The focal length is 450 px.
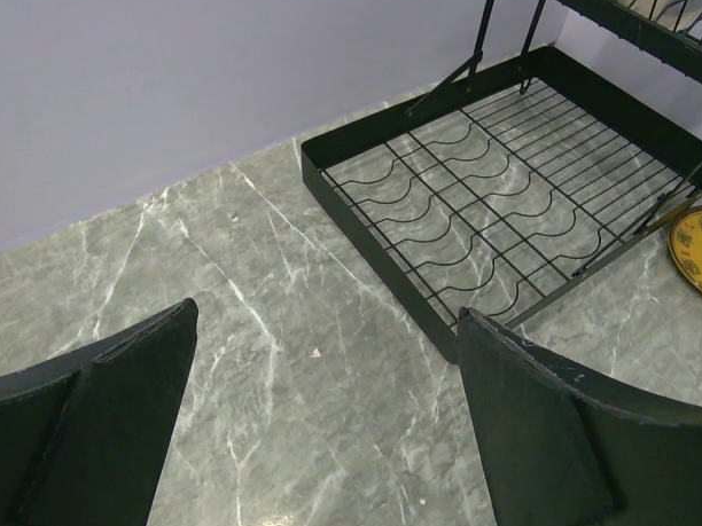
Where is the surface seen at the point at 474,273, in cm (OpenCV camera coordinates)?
(13.3, 1.1, 48.5)

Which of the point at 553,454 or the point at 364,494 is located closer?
the point at 553,454

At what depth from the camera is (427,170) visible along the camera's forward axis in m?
0.553

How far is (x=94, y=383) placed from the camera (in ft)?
0.291

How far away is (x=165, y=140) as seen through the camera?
1.684 feet

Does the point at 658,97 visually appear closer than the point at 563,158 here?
No

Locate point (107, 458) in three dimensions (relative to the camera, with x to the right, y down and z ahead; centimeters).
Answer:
(-5.2, 4.2, 9.4)

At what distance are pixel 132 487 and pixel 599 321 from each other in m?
0.474

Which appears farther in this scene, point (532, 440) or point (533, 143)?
point (533, 143)

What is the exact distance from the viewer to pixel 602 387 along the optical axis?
0.271 ft

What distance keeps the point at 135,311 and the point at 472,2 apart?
1.902 feet

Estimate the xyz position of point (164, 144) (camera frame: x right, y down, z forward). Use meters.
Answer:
(-0.217, -0.137, 0.516)

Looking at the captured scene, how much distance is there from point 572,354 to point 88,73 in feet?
1.784

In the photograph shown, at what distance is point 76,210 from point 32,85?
15.2 centimetres

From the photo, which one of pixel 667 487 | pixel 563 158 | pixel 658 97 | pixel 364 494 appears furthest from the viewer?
pixel 658 97

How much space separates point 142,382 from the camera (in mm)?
110

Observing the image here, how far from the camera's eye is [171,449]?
0.387m

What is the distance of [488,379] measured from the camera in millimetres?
118

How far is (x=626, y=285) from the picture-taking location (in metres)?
0.490

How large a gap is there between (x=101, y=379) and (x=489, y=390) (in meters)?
0.091

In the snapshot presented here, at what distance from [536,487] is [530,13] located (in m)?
0.767

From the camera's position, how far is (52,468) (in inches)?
3.00

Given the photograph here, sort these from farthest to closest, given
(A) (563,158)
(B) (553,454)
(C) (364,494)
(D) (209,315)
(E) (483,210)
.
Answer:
(A) (563,158) > (E) (483,210) > (D) (209,315) > (C) (364,494) > (B) (553,454)
